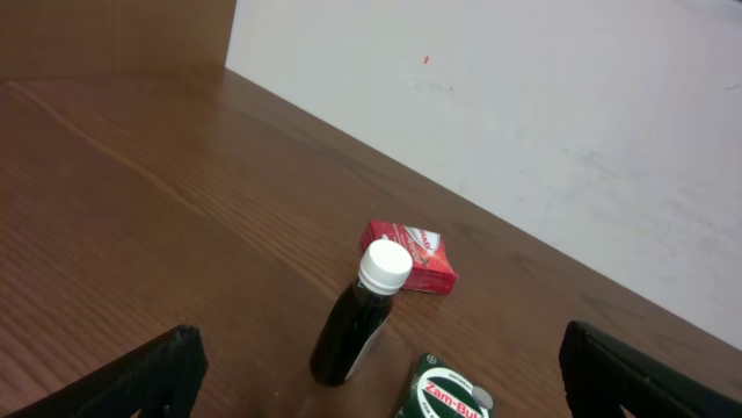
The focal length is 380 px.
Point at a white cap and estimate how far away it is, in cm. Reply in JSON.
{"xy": [385, 268], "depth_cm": 21.7}
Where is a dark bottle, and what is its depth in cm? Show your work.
Location: (362, 309)
Edges: (337, 302), (380, 325)
Size in pixels = √((380 − 337)² + (325 − 302)²) = 49 px
Real size ≈ 3.1 cm
Distance from the camera = focal length × real size / size in pixels = 380 × 3.1 / 49 = 24.0 cm
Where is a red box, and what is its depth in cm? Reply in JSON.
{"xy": [434, 276], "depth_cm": 37.6}
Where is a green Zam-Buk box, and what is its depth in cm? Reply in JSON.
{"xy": [444, 396], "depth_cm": 26.3}
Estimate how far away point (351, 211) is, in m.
0.468
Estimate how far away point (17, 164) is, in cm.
32.9
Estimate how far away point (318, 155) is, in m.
0.562
